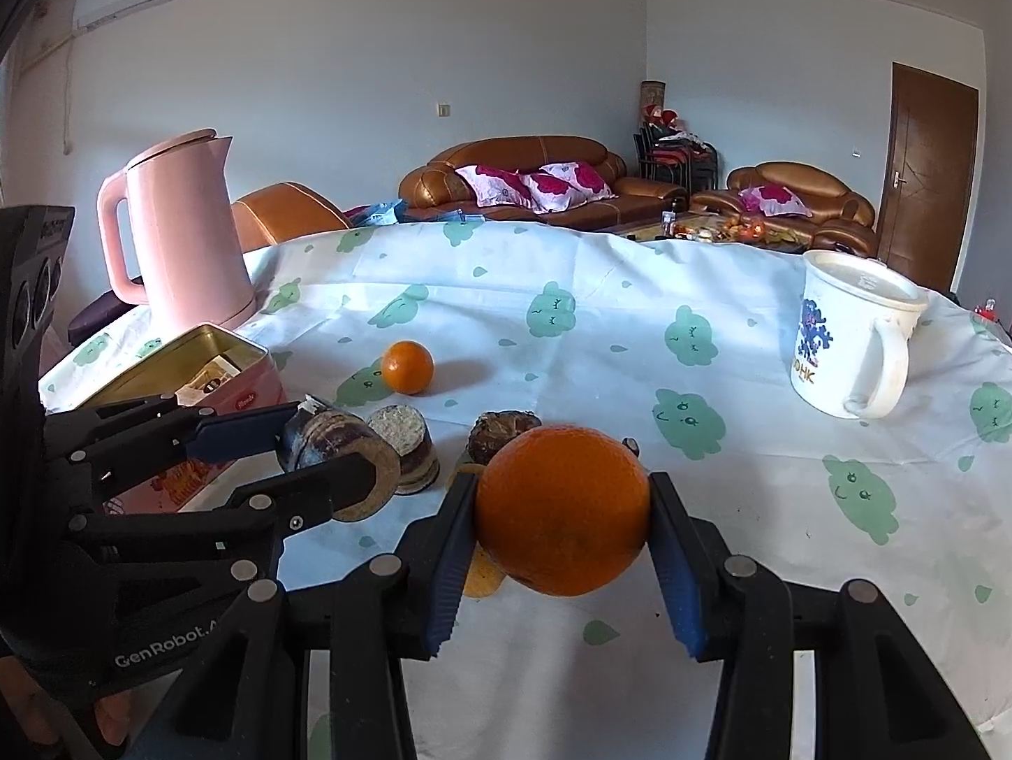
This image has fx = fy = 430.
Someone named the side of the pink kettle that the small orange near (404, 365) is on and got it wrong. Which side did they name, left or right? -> left
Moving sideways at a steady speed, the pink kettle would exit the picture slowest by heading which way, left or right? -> right
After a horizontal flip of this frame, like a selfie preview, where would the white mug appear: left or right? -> left
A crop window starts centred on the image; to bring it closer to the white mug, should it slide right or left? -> right
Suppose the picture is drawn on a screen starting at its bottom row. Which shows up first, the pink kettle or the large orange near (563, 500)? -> the large orange
